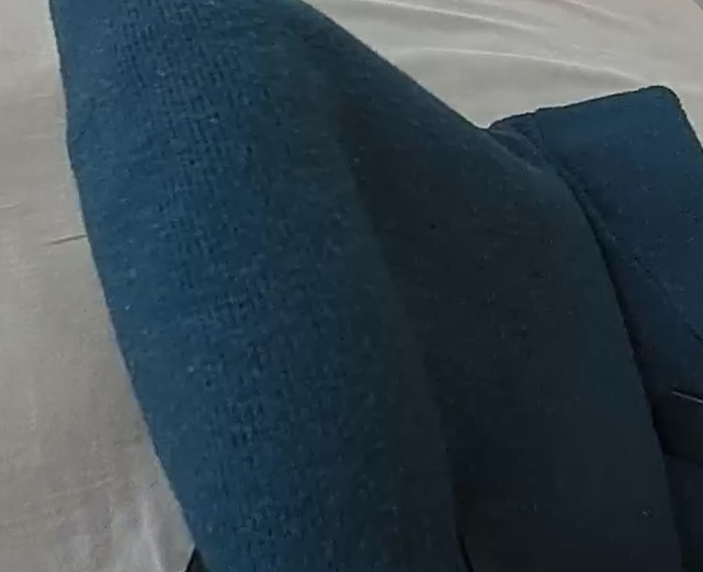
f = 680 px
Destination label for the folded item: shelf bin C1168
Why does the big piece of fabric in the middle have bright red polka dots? It has no dots; it's plain dark blue-teal.
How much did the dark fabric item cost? Can't tell its price from a photo.
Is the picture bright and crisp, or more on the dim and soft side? It's fairly dim and a little soft, with deep shadow over part of the scene.
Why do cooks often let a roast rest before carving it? Resting helps the meat hold on to its juices when it's sliced.
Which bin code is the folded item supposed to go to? It should go to bin C1168.
From this vantage point, how far off is the spot at pixel (154, 178)? I need it in centimeters. Roughly is fine. 10
What depth does the camera see the dark teal knitted garment at pixel (315, 267) at? I need it in centimeters. Roughly is fine. 10
